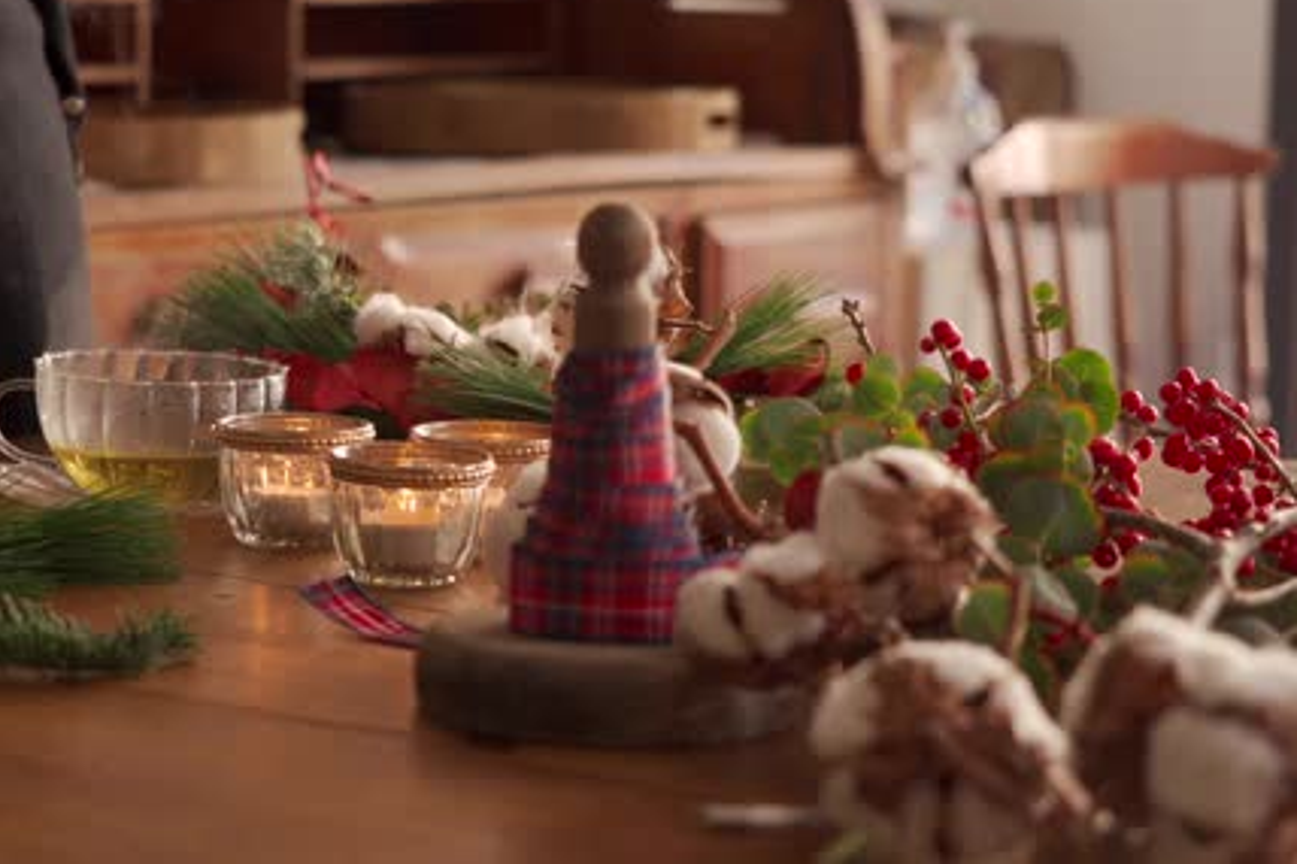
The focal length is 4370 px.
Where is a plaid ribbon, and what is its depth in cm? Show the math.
Pixel: (607, 510)
Edges: (592, 638), (622, 353)
Span in pixels = sqrt((622 - 592)^2 + (638 - 353)^2) = 287 px
Physical span: about 11.0 cm
Depth = focal length * physical span / span in pixels = 4370 * 11.0 / 287 = 167.5 cm
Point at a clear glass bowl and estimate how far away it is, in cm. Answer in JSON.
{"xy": [140, 416], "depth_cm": 208.1}
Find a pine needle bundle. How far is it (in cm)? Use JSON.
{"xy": [4, 638], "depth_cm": 174.0}
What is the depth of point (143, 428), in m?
2.083
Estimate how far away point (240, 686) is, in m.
1.748
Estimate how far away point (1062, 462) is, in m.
1.712
